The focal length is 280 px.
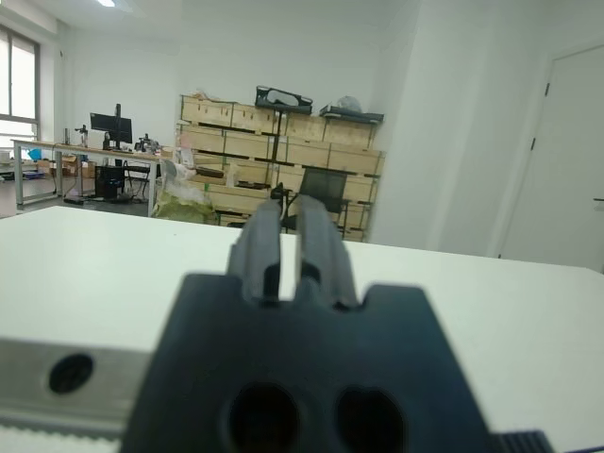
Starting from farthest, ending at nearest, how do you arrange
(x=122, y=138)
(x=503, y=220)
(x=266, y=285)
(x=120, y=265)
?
(x=122, y=138)
(x=503, y=220)
(x=120, y=265)
(x=266, y=285)

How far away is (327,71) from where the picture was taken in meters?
2.87

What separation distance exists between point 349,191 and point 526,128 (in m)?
1.46

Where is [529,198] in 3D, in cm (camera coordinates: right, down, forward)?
(186.6, -22.6, 212.2)

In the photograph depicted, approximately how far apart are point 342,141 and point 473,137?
1.09 metres

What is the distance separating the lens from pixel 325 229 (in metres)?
0.09

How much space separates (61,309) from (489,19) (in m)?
3.11

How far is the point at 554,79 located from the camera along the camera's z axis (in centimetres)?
199.7

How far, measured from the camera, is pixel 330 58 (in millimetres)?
2847

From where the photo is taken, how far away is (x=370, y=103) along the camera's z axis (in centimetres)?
291.3

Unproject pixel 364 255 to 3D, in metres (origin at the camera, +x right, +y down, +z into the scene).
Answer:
(0.165, 0.059, 0.598)

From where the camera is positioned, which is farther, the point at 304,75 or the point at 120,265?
the point at 304,75

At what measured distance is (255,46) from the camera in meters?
2.81

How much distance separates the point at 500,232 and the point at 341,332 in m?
2.89

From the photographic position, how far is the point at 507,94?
2199mm

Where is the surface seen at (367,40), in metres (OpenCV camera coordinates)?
(0.806, -1.906, 2.810)

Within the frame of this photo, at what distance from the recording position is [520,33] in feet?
6.91

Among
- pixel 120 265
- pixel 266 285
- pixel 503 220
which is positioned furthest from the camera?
pixel 503 220

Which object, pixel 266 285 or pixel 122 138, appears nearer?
pixel 266 285

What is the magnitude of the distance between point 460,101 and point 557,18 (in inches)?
34.30

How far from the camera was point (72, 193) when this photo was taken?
369.8 cm

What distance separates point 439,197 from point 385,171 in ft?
1.69
